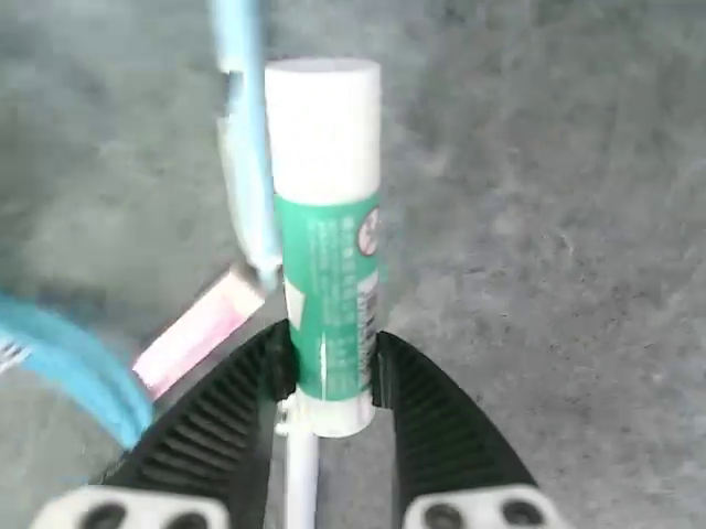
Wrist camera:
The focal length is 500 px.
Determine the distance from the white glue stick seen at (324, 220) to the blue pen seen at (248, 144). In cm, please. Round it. The distance from the white glue stick seen at (324, 220) to the blue pen seen at (248, 144) is 8 cm.
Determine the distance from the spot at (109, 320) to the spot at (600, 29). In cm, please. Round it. The distance from the spot at (109, 320) to the spot at (600, 29) is 19 cm.
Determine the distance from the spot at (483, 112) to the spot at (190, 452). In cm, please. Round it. The distance from the spot at (483, 112) to the spot at (190, 452) is 13 cm.
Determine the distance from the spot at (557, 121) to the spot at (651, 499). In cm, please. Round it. The distance from the spot at (557, 121) to the spot at (651, 499) is 17 cm.
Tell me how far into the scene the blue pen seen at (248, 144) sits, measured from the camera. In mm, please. The camera is separated from the blue pen seen at (248, 144) by 164 mm.
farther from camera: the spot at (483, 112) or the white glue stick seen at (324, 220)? Of the two, the spot at (483, 112) and the white glue stick seen at (324, 220), the farther is the spot at (483, 112).
